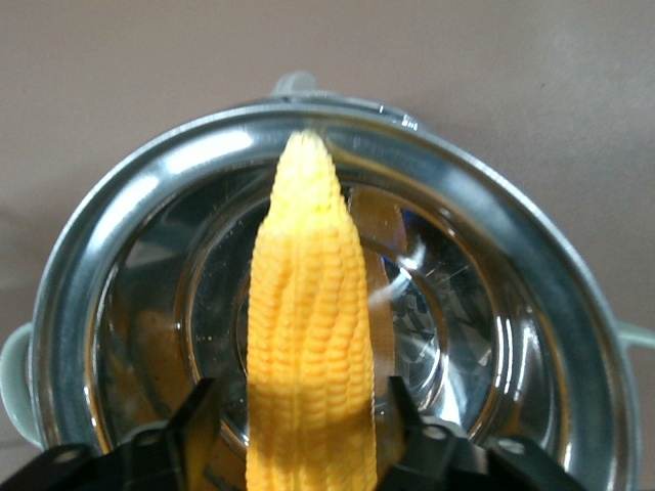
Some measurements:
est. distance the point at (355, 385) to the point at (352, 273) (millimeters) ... 43
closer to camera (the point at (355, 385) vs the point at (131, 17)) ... point at (355, 385)
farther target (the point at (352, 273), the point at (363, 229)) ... point at (363, 229)
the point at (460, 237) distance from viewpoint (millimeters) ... 170
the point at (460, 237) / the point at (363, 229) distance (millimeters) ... 47
